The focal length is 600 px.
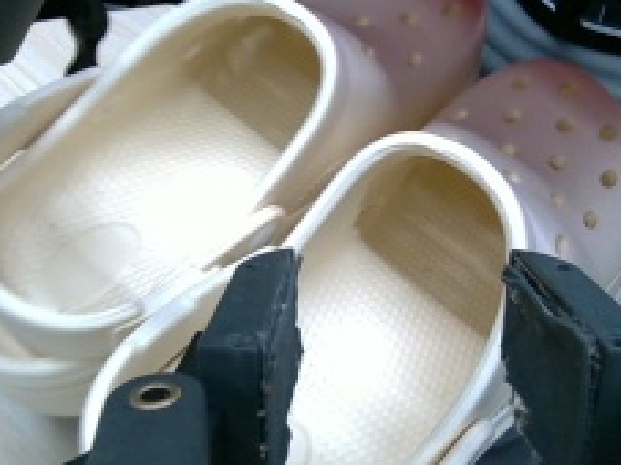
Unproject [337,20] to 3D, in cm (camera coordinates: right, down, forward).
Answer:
(1.1, -8.2, 23.5)

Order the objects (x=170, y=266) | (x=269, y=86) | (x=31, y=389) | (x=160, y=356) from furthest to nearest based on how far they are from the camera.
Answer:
(x=269, y=86)
(x=170, y=266)
(x=31, y=389)
(x=160, y=356)

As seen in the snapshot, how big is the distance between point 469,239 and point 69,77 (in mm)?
151

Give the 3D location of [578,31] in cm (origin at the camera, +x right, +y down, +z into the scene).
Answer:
(15.0, -11.2, 32.6)

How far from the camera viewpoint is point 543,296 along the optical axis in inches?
3.39

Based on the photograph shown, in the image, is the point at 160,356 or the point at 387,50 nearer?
the point at 160,356

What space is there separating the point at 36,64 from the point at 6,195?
0.374 meters

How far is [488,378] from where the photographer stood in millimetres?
156

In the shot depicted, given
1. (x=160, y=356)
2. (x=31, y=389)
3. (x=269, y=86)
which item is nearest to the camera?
(x=160, y=356)

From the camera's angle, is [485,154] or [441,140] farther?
[485,154]

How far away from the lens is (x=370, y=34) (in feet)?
0.767

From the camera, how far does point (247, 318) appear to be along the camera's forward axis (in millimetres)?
79

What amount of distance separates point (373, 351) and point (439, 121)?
8.9cm

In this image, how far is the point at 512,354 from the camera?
9.4 centimetres

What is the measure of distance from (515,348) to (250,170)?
0.538 ft

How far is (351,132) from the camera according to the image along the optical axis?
0.205 meters

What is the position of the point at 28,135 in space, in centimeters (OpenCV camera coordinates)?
(-9.2, -3.2, 20.3)

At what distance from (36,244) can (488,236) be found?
15.6 cm

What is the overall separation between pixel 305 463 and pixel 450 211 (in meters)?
0.102

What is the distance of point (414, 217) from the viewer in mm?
222

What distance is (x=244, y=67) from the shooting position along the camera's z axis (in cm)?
25.2

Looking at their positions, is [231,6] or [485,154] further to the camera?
[231,6]

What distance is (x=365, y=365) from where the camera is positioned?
201mm
